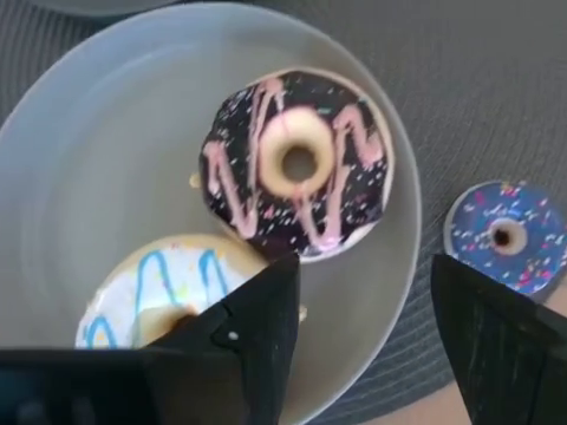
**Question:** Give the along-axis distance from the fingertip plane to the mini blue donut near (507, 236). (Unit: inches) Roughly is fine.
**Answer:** Approximately 2 inches.

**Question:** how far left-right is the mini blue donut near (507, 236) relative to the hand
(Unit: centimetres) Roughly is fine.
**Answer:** Best guess: 6 centimetres right.

